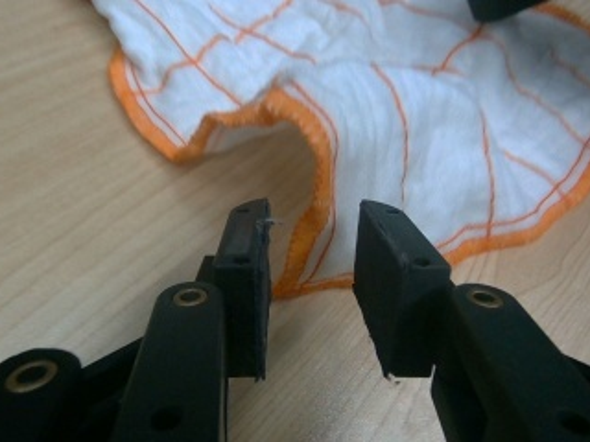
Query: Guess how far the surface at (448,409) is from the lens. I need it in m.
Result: ~0.070 m
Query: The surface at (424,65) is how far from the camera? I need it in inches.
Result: ~8.3 in
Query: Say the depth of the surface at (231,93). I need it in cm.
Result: ~18.3 cm
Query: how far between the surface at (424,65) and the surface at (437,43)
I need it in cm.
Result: ~2.0 cm
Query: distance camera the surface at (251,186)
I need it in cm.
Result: ~16.0 cm
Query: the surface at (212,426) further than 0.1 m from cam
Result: No
